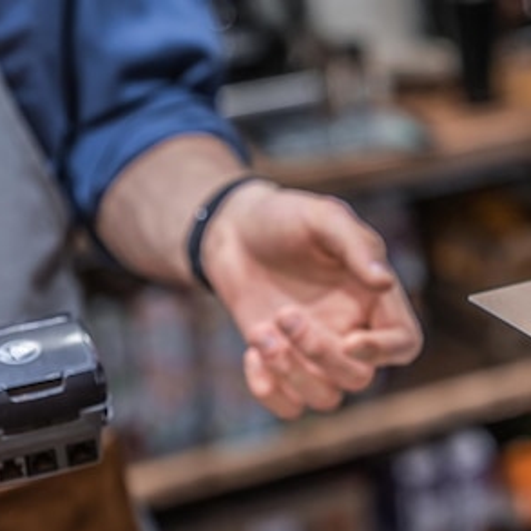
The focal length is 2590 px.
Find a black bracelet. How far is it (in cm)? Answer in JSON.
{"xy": [202, 227], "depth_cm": 145.3}
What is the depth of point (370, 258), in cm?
134.5
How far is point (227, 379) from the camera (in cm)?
213.3
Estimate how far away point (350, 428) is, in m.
2.170
